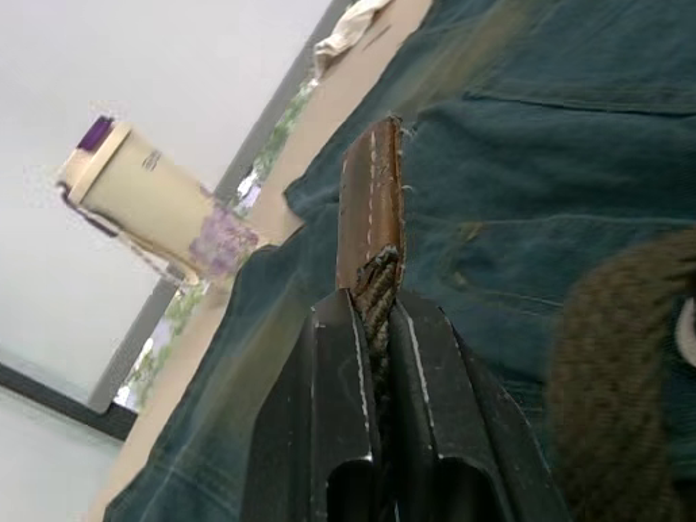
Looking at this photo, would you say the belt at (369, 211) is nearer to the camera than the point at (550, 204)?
yes

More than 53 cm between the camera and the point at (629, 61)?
no

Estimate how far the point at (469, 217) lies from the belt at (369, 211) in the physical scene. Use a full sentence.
The 3D distance between the belt at (369, 211) and the point at (469, 217) comes to 16.6 cm.

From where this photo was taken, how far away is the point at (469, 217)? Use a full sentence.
The z-distance from the camera to the point at (469, 217) is 25.5 cm.

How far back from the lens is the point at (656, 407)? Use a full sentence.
The camera sees the point at (656, 407) at a depth of 11.9 cm.

